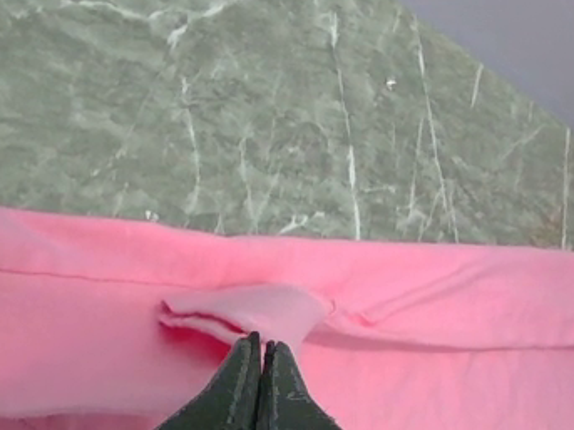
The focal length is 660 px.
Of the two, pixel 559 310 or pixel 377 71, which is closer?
pixel 377 71

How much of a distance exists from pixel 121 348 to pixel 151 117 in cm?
13.2

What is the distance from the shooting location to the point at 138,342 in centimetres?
30.1

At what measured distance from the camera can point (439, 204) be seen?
505 millimetres

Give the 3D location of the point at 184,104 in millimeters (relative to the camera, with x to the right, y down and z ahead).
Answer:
(-58, -62, 380)

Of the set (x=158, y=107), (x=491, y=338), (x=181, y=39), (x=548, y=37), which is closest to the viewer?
(x=158, y=107)

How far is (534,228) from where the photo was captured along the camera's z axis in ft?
1.931

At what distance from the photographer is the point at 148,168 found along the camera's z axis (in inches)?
13.74

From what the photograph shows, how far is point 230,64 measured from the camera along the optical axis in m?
0.414

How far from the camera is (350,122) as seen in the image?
471 mm

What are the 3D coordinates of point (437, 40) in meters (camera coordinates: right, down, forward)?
(0.132, -0.152, 0.588)

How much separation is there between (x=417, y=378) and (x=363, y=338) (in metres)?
0.055

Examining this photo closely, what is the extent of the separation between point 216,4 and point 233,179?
0.121 metres

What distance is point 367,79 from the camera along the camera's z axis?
1.643 feet

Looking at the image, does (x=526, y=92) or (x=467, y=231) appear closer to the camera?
(x=467, y=231)

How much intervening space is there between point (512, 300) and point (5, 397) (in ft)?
1.283

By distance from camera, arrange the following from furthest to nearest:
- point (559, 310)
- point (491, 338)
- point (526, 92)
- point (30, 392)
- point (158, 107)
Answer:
point (526, 92) → point (559, 310) → point (491, 338) → point (158, 107) → point (30, 392)

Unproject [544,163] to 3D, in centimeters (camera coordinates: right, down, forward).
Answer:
(25.1, -5.0, 64.1)

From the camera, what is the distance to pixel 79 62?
1.133 ft

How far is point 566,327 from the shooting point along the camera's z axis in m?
0.555

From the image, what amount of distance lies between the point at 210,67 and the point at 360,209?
0.442 feet

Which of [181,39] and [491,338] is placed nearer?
[181,39]
